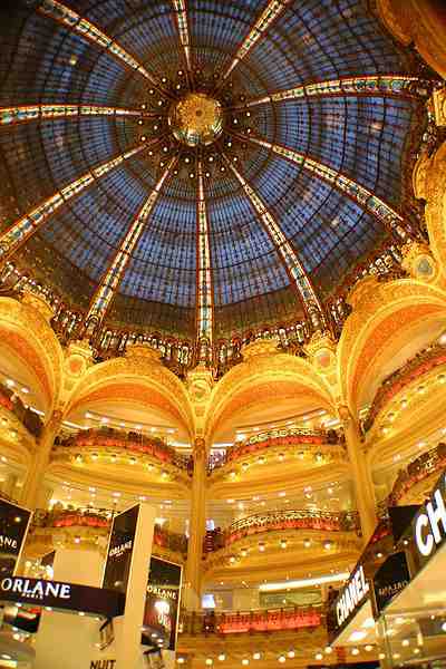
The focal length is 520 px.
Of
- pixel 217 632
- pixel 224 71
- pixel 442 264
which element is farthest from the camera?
pixel 224 71

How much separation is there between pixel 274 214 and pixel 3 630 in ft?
105

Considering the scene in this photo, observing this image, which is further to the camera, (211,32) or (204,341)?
(204,341)

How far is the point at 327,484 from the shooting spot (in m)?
34.9

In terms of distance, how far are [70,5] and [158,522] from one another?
110ft

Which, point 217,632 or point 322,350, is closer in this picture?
point 217,632

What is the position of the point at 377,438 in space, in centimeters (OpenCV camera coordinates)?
(969, 654, 3266)

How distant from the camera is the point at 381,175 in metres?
34.6

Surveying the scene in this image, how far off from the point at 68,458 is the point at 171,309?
46.9ft

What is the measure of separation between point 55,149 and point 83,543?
2571 centimetres

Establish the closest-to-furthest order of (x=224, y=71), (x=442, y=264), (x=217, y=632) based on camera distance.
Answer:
1. (x=217, y=632)
2. (x=442, y=264)
3. (x=224, y=71)

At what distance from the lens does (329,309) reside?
38.4 m

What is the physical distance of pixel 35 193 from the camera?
36.1m

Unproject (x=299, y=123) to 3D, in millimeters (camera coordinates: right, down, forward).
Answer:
(5419, -14991, 36938)

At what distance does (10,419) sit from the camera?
103 feet

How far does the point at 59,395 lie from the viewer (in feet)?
118

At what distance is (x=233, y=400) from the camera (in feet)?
130

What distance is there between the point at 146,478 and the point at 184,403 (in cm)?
605

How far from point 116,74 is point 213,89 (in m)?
6.99

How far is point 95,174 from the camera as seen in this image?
1494 inches

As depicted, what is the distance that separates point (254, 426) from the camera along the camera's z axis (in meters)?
40.8

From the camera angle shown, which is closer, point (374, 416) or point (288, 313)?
point (374, 416)

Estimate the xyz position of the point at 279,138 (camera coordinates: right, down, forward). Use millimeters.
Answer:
(4154, -14435, 38406)
